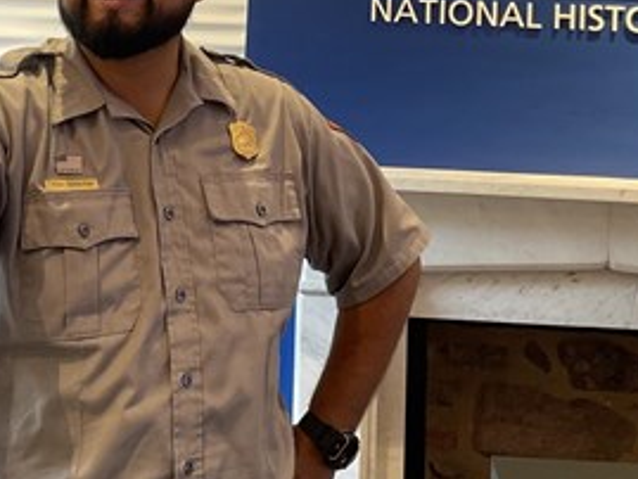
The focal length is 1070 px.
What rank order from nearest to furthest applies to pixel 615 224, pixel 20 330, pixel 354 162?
1. pixel 20 330
2. pixel 354 162
3. pixel 615 224

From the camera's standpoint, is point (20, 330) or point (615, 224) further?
point (615, 224)

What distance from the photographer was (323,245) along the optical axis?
1.93 meters

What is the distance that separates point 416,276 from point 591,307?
127 centimetres

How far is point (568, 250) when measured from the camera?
310cm

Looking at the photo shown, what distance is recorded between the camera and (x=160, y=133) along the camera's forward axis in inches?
64.5

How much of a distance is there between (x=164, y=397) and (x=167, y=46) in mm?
560

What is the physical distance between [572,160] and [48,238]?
1.95m

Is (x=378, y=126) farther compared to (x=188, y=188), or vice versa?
(x=378, y=126)

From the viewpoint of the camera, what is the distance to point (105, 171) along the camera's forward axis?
5.19 ft

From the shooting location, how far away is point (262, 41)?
311 centimetres

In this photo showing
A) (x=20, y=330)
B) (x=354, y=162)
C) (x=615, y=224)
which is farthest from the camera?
(x=615, y=224)

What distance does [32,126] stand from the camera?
5.07 feet

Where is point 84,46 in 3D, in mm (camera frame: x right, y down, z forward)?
(-365, -301, 1630)

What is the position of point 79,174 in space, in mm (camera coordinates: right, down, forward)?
(-355, -97, 1559)

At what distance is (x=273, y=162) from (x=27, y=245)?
1.45 feet

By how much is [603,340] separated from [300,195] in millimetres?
2092

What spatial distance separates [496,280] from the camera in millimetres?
3148

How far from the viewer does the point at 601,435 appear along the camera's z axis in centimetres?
366

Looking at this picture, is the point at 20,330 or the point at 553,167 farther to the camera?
the point at 553,167

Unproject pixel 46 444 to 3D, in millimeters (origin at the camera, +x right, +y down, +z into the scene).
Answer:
(-383, 290, 1480)

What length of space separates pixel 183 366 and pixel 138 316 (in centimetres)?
10

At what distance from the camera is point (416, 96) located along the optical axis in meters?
3.12
